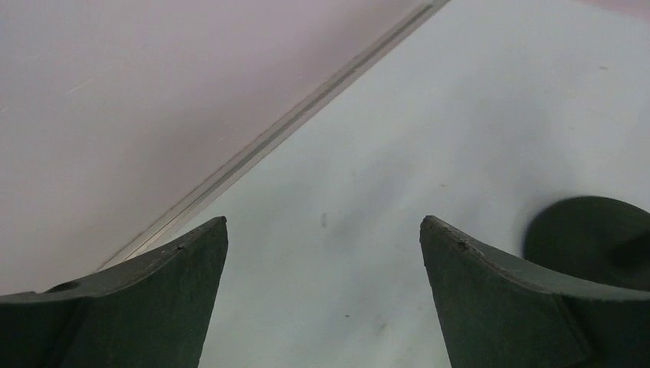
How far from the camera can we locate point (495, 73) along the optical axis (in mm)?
351

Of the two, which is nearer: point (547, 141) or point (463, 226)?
point (463, 226)

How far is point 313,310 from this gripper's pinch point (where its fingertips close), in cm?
11.0

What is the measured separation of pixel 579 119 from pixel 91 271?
48.2cm

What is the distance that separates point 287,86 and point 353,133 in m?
0.11

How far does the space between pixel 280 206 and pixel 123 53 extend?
0.16m

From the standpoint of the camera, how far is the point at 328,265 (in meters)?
0.25

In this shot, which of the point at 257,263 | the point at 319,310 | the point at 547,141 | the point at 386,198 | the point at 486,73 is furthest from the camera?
the point at 486,73

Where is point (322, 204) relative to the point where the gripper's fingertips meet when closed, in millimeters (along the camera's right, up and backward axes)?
(-3, 2, -131)

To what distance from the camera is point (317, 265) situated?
9.90 inches

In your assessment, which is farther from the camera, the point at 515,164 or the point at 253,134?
the point at 253,134

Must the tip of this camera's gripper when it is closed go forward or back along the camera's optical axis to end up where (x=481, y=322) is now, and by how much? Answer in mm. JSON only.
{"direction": "back", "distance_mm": 58}

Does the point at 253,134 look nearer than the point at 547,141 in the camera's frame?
No

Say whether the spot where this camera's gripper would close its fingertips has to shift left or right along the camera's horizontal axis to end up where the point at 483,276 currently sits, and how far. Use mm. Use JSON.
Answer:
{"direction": "right", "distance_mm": 45}

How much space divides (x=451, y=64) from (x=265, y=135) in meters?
0.22

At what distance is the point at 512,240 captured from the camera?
0.825ft

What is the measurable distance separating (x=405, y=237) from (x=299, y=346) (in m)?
0.11

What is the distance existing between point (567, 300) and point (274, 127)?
357mm

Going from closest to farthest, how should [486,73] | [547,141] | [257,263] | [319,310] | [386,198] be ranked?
[319,310], [257,263], [386,198], [547,141], [486,73]

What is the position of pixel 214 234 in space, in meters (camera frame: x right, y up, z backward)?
(-0.045, -0.020, -0.132)

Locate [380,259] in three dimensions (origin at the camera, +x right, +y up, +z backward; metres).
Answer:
(0.040, -0.057, -0.251)

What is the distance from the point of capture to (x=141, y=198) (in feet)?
1.00

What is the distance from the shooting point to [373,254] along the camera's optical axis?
9.96 inches

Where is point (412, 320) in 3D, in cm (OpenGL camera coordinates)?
(5.9, -9.4, -22.6)

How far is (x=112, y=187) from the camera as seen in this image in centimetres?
27.7

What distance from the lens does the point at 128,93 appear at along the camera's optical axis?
0.800 feet

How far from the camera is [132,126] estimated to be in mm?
261
